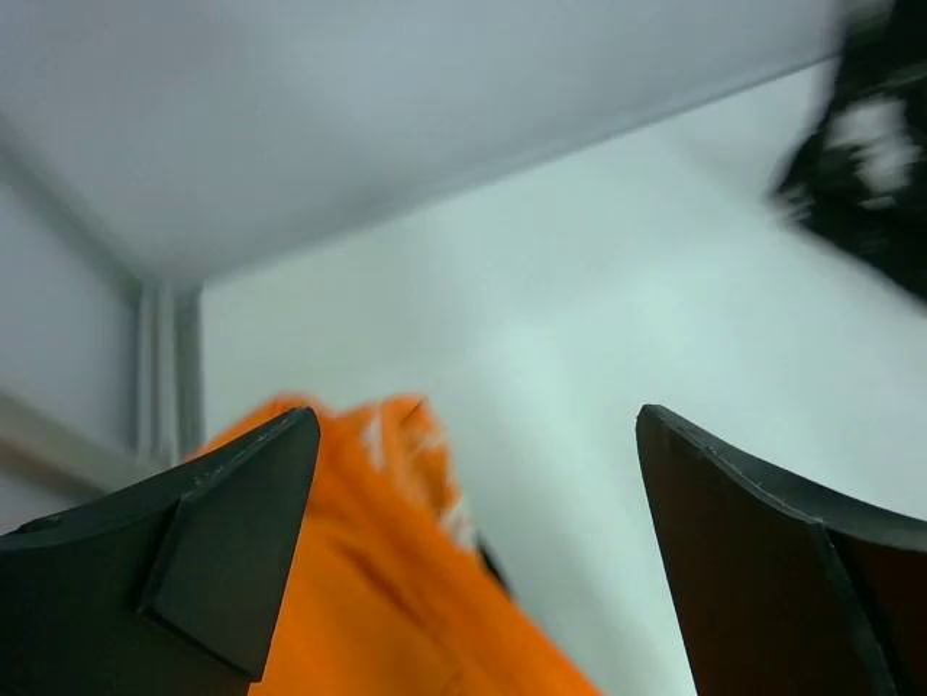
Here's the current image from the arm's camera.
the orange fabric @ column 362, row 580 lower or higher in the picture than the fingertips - Lower
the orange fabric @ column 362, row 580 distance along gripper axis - 2.2 centimeters
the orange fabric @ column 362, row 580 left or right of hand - Left
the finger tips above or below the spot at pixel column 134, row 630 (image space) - Above
